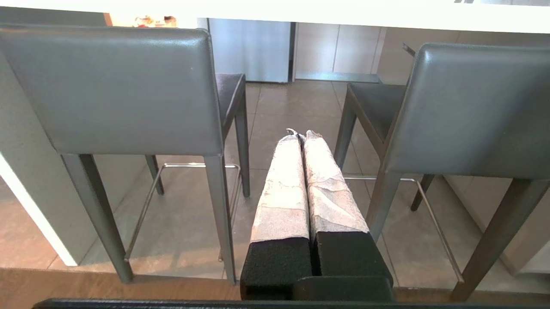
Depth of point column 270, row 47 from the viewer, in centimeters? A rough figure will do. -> 214 centimeters.
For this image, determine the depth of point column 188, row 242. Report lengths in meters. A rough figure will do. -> 1.05 meters.
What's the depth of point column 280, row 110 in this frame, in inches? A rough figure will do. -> 78 inches.
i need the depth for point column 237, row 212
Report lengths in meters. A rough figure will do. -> 1.18 meters.
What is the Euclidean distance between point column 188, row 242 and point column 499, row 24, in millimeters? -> 1069 millimeters.
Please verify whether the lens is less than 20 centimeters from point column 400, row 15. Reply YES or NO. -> NO.
